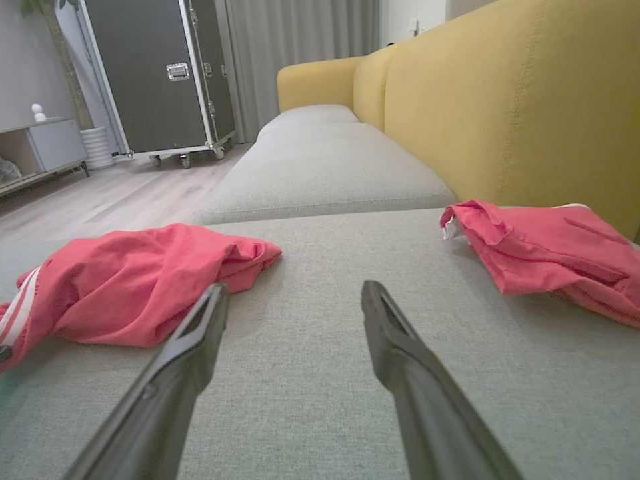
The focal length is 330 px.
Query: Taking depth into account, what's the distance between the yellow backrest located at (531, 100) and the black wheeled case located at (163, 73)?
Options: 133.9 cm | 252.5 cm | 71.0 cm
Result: 252.5 cm
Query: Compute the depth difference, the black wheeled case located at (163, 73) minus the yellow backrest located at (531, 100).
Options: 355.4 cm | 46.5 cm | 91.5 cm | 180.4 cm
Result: 180.4 cm
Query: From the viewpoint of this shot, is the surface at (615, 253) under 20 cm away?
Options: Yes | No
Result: No
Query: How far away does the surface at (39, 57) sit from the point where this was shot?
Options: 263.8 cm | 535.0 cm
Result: 263.8 cm
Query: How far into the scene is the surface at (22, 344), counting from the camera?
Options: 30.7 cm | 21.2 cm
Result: 21.2 cm
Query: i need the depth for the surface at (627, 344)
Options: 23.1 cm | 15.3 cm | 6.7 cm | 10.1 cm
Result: 23.1 cm
